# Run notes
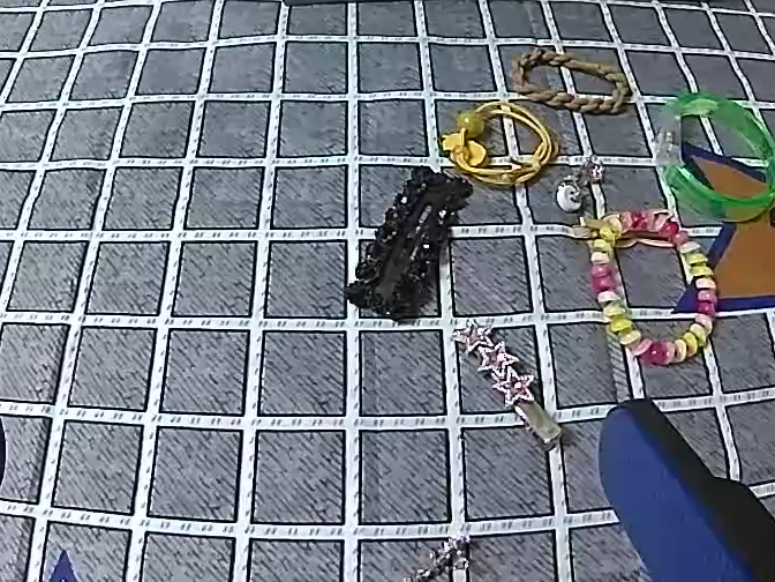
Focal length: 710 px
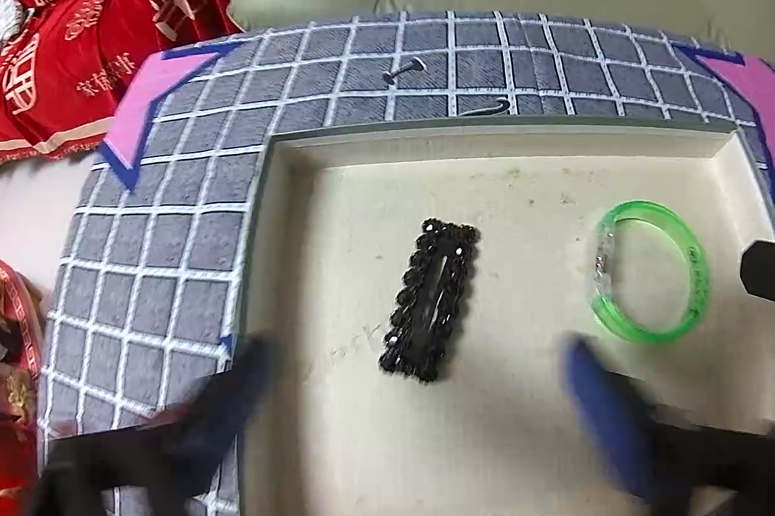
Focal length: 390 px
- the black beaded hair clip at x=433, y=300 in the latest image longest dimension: 7.9 cm
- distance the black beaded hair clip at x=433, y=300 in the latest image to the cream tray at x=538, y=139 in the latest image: 10.7 cm
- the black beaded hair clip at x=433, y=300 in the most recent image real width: 2.8 cm
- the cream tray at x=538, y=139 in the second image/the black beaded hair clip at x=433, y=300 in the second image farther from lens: The cream tray
